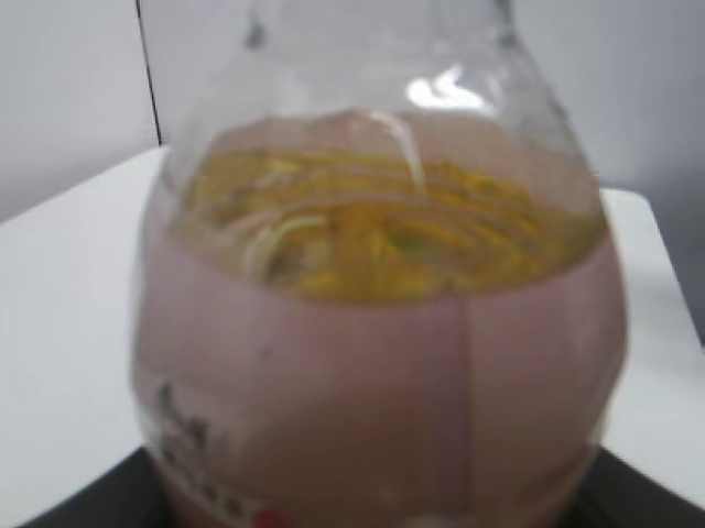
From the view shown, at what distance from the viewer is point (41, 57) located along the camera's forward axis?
52.3 cm

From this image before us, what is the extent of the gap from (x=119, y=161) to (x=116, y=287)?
0.295 m

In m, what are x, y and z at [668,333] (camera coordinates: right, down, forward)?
(0.188, 0.052, 0.326)

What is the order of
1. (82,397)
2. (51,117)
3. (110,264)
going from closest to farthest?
(82,397) → (110,264) → (51,117)

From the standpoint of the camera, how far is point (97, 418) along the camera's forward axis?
27.5 centimetres

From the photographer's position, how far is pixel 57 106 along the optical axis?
55.2cm

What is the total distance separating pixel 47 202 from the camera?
19.95 inches

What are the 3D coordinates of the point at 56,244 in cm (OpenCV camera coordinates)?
(-23.5, -0.1, 43.5)

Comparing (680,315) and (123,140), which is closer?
(680,315)

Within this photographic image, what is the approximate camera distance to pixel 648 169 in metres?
0.492

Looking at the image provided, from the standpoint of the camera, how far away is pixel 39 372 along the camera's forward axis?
30.6cm

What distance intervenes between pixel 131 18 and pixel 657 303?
0.584 metres

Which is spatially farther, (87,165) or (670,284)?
(87,165)

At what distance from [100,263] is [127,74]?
303mm

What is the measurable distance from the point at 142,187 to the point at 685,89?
49.1 cm

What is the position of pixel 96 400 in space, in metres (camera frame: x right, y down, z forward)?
(-0.134, 0.081, 0.285)

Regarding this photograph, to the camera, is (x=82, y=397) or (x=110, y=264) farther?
(x=110, y=264)

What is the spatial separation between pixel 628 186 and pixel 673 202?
0.040 m

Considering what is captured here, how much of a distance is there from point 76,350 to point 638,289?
358 mm

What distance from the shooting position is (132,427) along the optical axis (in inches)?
10.66

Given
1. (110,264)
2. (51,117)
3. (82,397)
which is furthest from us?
(51,117)

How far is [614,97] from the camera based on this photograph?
47.7 centimetres

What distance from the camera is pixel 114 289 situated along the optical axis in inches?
14.86
